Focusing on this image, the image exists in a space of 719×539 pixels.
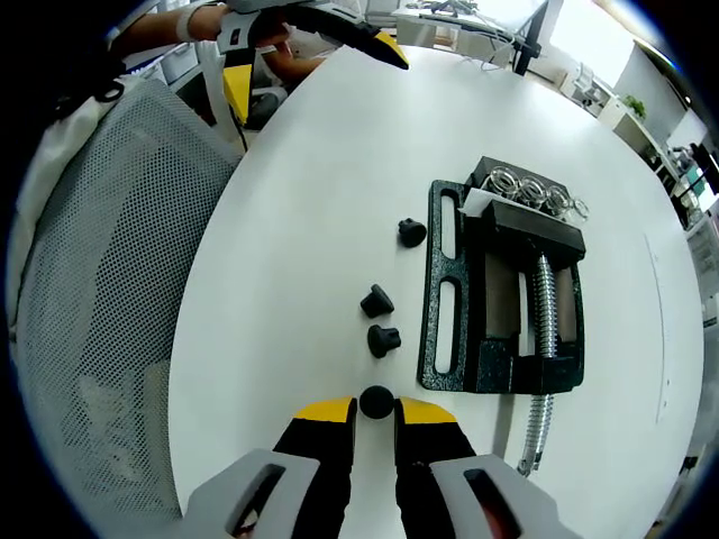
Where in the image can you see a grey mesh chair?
[101, 280]

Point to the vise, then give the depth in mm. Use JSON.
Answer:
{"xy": [495, 292], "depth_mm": 122}

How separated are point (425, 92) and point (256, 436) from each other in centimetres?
40.3

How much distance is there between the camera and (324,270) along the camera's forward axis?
6.03 inches

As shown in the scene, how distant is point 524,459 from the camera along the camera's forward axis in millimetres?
85

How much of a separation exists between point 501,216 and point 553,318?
65mm

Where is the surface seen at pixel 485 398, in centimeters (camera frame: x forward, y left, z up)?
(12.7, -7.3, -7.3)

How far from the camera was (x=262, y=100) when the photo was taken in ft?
1.950

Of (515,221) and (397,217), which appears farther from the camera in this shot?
(397,217)

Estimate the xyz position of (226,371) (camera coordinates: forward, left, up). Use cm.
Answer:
(13.1, 9.8, -5.9)

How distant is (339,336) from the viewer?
14.0cm

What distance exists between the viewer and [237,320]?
0.142 meters

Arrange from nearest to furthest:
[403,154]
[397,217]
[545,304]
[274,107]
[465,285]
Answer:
[545,304], [465,285], [397,217], [403,154], [274,107]

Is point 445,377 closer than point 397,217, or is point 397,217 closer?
point 445,377

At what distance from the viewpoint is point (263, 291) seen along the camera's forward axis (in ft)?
0.488

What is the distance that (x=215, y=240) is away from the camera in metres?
0.162

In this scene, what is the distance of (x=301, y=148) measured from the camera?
193mm

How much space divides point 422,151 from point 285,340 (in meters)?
0.194

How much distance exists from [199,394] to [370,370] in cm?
12.7
